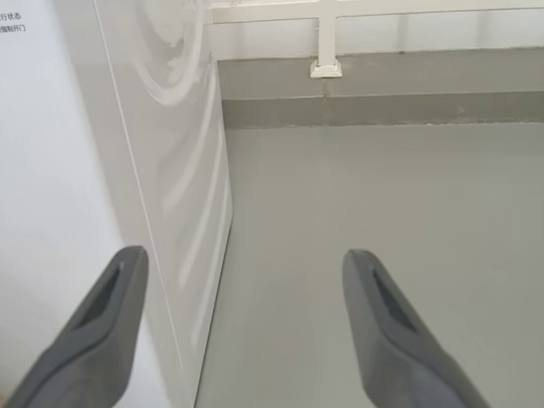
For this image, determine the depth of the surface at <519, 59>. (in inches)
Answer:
42.5in
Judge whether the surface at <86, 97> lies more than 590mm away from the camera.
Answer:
No
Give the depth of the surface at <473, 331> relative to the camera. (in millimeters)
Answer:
601mm
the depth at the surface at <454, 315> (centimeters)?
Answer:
62.2cm
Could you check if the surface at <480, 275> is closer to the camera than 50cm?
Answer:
No
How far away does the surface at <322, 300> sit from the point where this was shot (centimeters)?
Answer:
65.4cm
